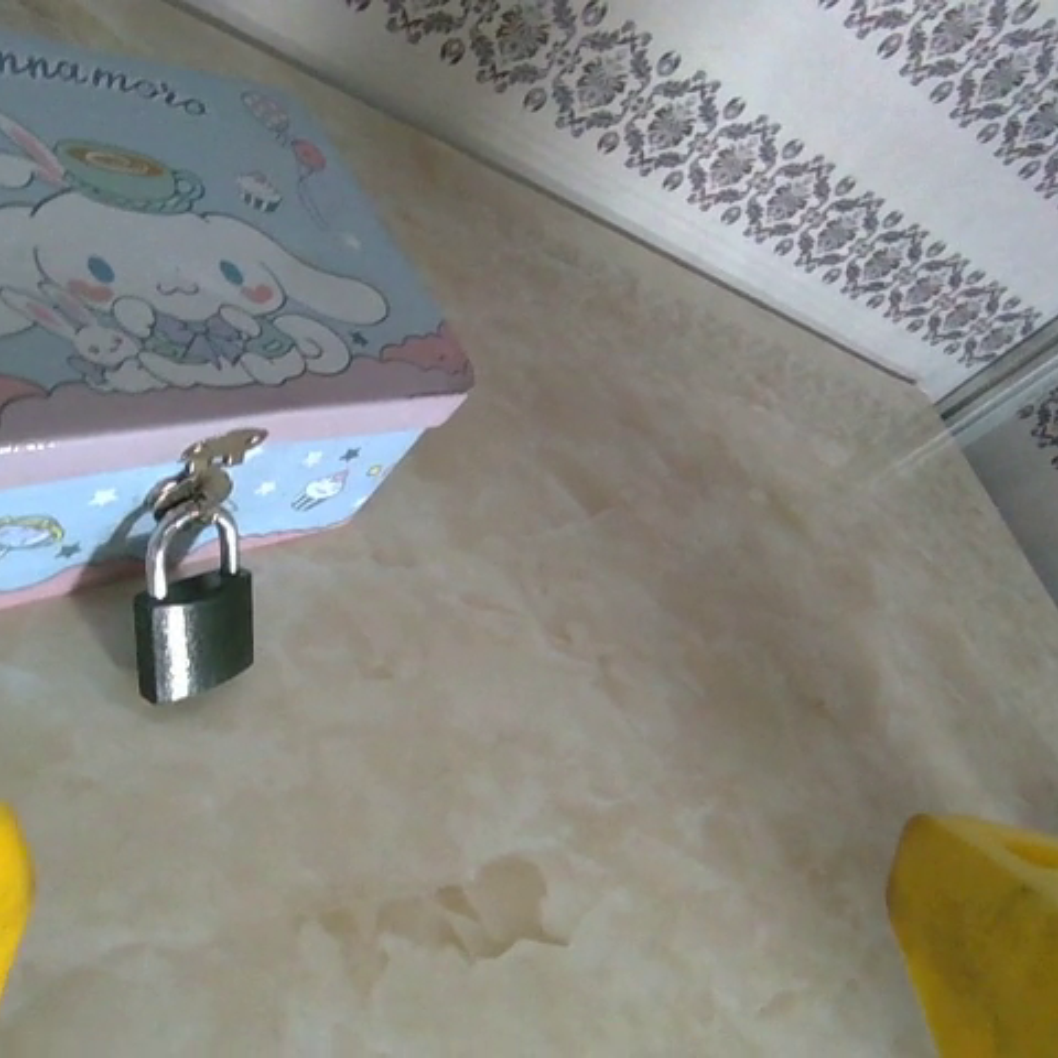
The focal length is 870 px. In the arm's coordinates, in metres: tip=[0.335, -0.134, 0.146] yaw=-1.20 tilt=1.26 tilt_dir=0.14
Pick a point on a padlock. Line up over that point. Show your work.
Padlock: at (192, 624)
Spot straight below the gripper: below the picture
Gap right in the picture ≈ -0.007 m
Gap up in the picture ≈ 0.092 m
Picture right, in the arm's axes = (cos(yaw), sin(yaw)) = (cos(-1.20), sin(-1.20)) = (0.362, -0.932)
Picture up, in the arm's axes = (-sin(yaw), cos(yaw)) = (0.932, 0.362)
Move = gap right · picture right + gap up · picture up = -0.007 · (0.362, -0.932) + 0.092 · (0.932, 0.362) = (0.083, 0.040) m
Target = tip + move = (0.335, -0.134) + (0.083, 0.040) = (0.418, -0.094) m
Length of the move = √(0.083² + 0.040²) = 0.092 m
Lined up before moving (within 0.02 m)? 0.092 ≥ 0.02, so no
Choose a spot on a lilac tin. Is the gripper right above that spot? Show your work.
Lilac tin: at (51, 265)
Spot straight below the gripper: below the picture
Gap right in the picture ≈ -0.069 m
Gap up in the picture ≈ 0.133 m
Picture right, in the arm's axes = (cos(yaw), sin(yaw)) = (cos(-1.20), sin(-1.20)) = (0.362, -0.932)
Picture up, in the arm's axes = (-sin(yaw), cos(yaw)) = (0.932, 0.362)
Move = gap right · picture right + gap up · picture up = -0.069 · (0.362, -0.932) + 0.133 · (0.932, 0.362) = (0.099, 0.112) m
Target = tip + move = (0.335, -0.134) + (0.099, 0.112) = (0.434, -0.022) m
Length of the move = √(0.099² + 0.112²) = 0.149 m
Lined up (within 0.02 m)? 0.149 ≥ 0.02, so no
